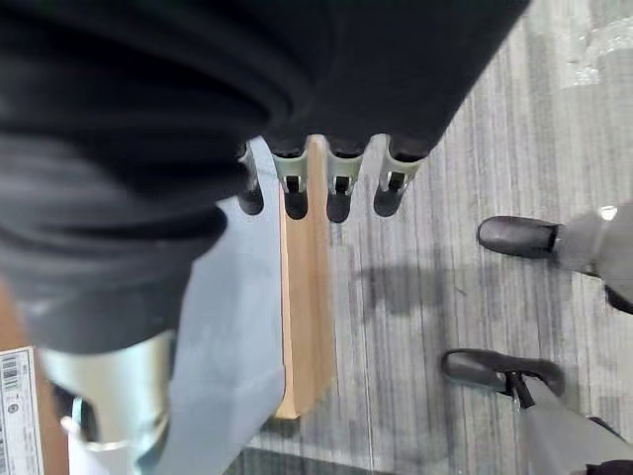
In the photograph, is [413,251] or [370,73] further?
[413,251]

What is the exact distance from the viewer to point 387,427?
2.207ft

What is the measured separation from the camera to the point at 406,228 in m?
0.617

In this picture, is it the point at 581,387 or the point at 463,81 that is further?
the point at 581,387

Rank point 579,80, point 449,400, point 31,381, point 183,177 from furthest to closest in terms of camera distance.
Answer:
point 449,400, point 579,80, point 31,381, point 183,177

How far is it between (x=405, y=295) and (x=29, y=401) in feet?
1.882

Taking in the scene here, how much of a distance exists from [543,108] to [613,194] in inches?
6.96

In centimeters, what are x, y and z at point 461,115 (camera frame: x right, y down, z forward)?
(29.1, -24.9, 56.9)

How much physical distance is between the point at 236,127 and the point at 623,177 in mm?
677

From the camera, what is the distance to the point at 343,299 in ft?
2.239

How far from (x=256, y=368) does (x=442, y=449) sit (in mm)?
486

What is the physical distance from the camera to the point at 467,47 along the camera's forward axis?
0.063 metres

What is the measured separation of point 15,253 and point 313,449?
858 millimetres

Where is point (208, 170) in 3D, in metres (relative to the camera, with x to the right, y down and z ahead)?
(-0.019, -0.017, 0.064)

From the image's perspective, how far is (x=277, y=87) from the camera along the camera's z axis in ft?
0.208

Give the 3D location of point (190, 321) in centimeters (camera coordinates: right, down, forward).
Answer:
(-10.1, 6.2, 28.6)

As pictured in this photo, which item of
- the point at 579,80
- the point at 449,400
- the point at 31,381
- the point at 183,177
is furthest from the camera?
the point at 449,400

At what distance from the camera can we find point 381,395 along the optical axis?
2.199ft

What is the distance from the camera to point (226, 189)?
0.069 m

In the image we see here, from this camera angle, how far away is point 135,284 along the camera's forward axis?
64mm

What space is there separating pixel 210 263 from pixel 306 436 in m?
0.639

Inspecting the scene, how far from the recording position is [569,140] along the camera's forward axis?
0.511 meters

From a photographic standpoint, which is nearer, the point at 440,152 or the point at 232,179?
the point at 232,179
